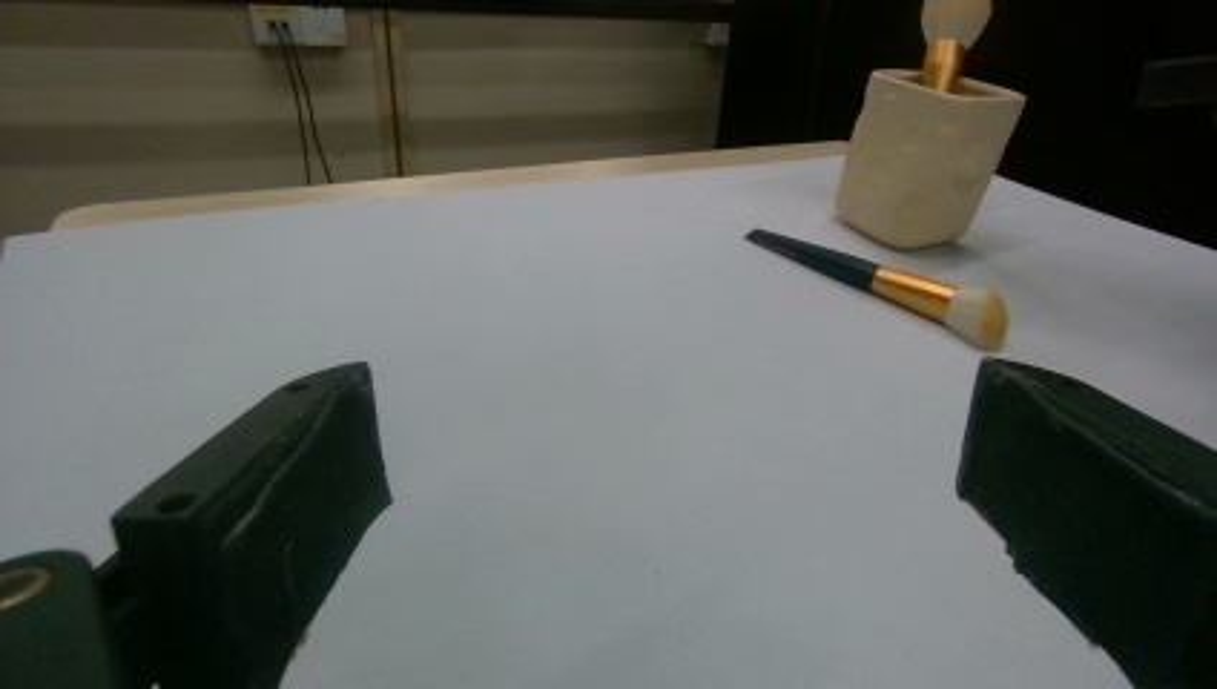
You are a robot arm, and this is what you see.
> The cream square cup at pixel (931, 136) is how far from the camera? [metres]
Approx. 0.398 m
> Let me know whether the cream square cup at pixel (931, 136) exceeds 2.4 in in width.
Yep
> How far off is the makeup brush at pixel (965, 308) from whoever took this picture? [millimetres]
Approx. 344 mm
